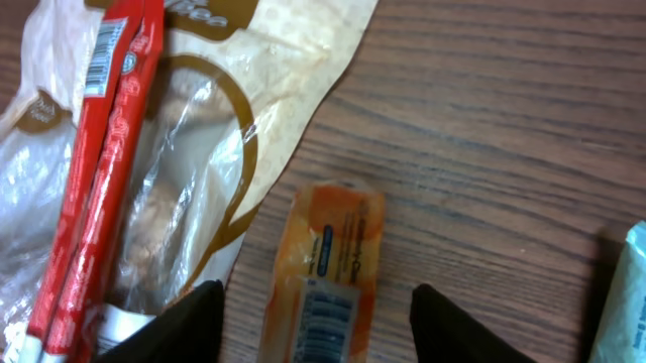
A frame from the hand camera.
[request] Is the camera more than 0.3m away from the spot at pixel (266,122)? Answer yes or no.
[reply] No
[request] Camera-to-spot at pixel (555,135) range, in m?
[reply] Relative to the camera, the spot at pixel (555,135) sits at a depth of 0.132m.
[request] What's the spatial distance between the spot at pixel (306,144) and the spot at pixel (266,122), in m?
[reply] distance from the spot at pixel (306,144) to the spot at pixel (266,122) is roughly 0.021m
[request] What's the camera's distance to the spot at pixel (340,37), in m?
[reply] The spot at pixel (340,37) lies at roughly 0.133m from the camera.
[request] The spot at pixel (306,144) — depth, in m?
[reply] The distance between the camera and the spot at pixel (306,144) comes out to 0.143m.
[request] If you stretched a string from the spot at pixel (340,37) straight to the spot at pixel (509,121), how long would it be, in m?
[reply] Between the spot at pixel (340,37) and the spot at pixel (509,121), the distance is 0.078m.
